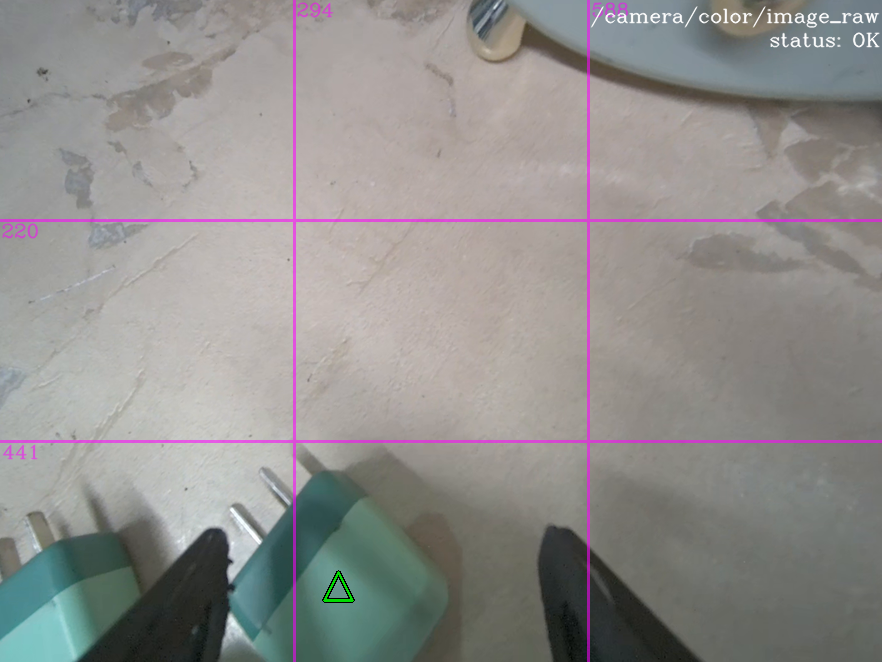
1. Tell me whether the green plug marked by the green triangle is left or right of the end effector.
left
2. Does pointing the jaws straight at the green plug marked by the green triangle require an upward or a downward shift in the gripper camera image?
down
